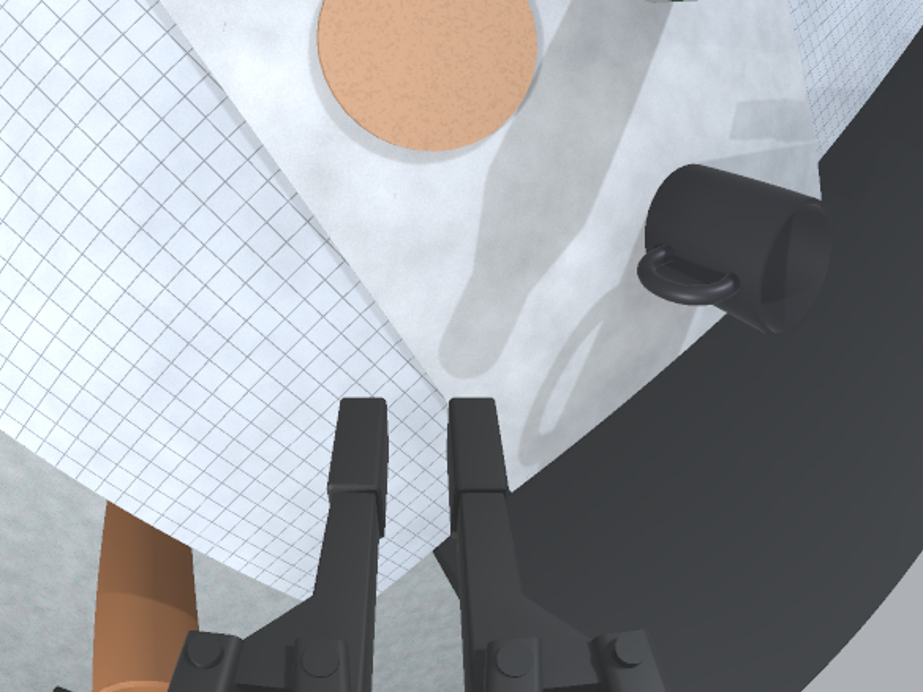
Left or right: which way must the jaws travel to line up with the mug at pixel x=735, y=247?
Right.
Could you estimate how far the coaster at pixel x=427, y=67 is from the camera in centimetres? Round it. Say it as you would aloud.
Twenty centimetres.
Are my fingertips within 50 centimetres of the spot at x=204, y=526?
Yes.
Estimate the distance between the fingertips and the spot at x=21, y=89. [centimetres] Round it. Say it as you would aloud.
Twenty centimetres.
Tell me the along-axis distance from the gripper's tips to the mug at pixel x=735, y=247. [centimetres] Round it. Say it as you would aloud.
Fourteen centimetres.
